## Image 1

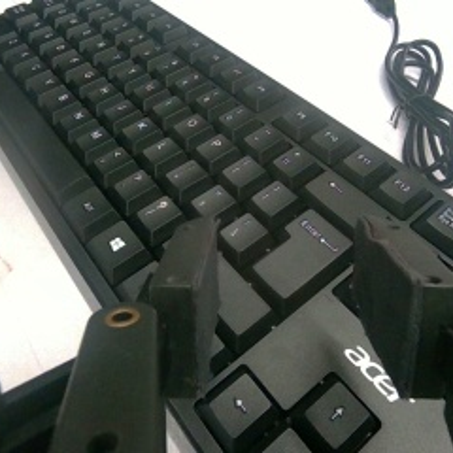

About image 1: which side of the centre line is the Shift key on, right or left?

right

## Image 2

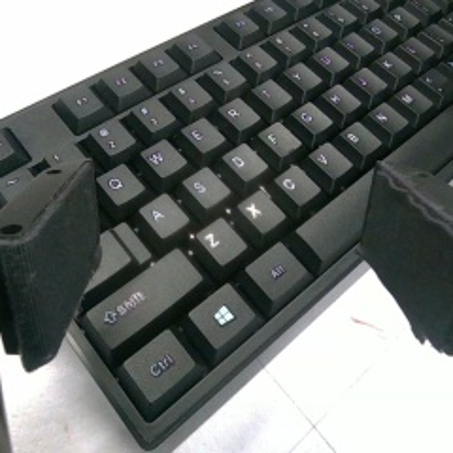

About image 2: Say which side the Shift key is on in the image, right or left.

left

